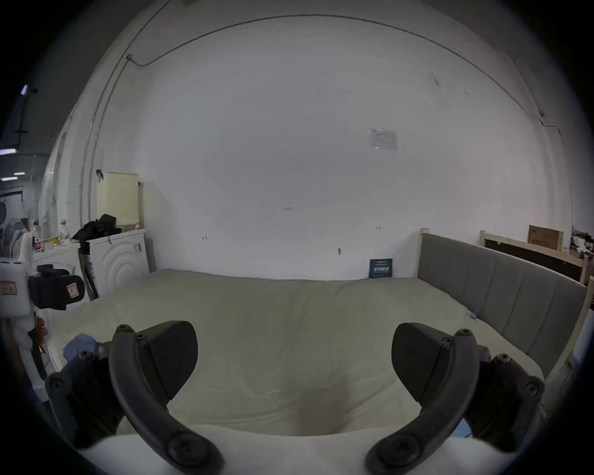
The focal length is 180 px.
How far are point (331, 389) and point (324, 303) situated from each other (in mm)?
476

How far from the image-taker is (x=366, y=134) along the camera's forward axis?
102.9cm

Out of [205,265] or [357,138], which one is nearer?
[357,138]

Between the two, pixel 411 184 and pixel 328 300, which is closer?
pixel 328 300

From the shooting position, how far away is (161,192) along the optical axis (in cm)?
118.1

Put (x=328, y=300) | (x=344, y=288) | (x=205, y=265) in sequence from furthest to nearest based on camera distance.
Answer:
(x=205, y=265) > (x=344, y=288) > (x=328, y=300)

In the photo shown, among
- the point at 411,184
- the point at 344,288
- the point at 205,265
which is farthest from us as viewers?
the point at 205,265

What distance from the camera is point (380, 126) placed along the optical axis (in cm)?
100.9

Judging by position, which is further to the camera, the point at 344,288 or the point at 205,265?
the point at 205,265

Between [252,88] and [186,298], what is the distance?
59.18 inches

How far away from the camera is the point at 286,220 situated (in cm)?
114.6

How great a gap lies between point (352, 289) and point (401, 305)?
12.18 inches

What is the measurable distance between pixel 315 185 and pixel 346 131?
0.448m

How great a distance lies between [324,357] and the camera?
17.92 inches

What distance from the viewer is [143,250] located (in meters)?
1.108

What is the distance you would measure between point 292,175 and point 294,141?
242mm

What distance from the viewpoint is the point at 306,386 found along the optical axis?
349 mm

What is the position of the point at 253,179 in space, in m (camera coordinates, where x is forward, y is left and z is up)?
(1.119, 0.295, 0.395)

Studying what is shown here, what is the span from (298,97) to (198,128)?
80.6 centimetres

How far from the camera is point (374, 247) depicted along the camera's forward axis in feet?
3.723

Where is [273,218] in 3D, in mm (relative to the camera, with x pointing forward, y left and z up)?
(1148, 159, 130)

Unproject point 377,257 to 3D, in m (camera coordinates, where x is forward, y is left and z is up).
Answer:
(1.142, -0.559, -0.136)

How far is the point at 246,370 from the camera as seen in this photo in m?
0.394
